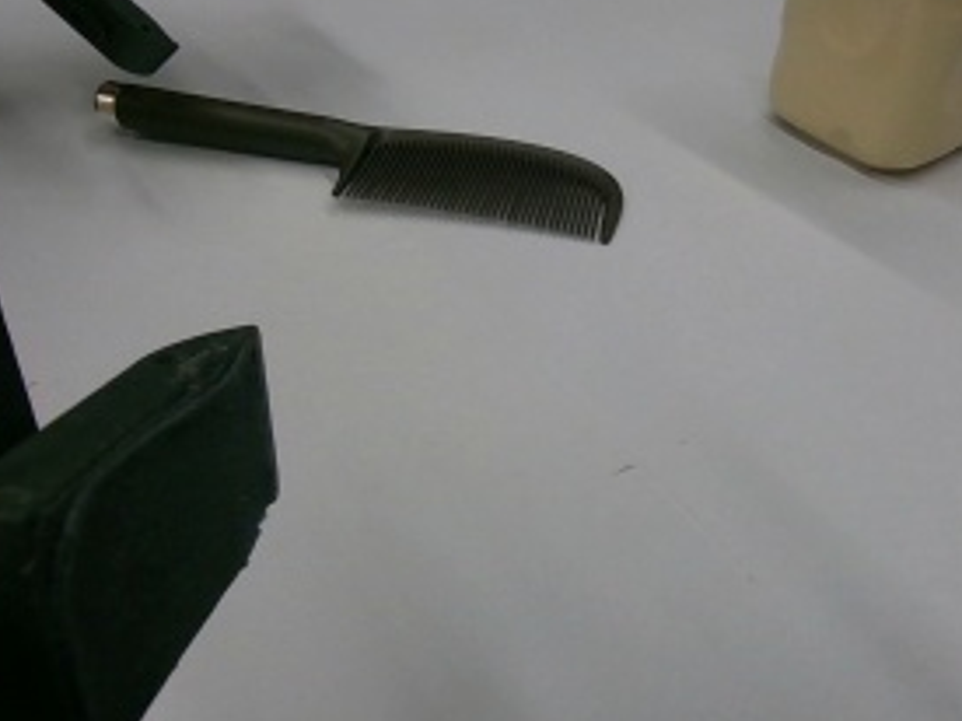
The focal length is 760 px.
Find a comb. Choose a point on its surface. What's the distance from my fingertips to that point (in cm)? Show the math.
Where the fingertips would meet: at (636, 351), depth ~ 11.2 cm
Comb: at (487, 176), depth ~ 29.9 cm
Forward = object depth - fingertip depth = 29.9 - 11.2 = 18.7 cm
Right of the fingertips ~ -4.3 cm
Down from the fingertips ~ -5.8 cm
Straight-line distance = sqrt(forward**2 + right**2 + down**2) = sqrt(18.7**2 + (-4.3)**2 + (-5.8)**2) = 20.0 cm
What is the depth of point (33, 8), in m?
0.43
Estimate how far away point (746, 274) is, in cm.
26.8
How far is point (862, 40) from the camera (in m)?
0.29
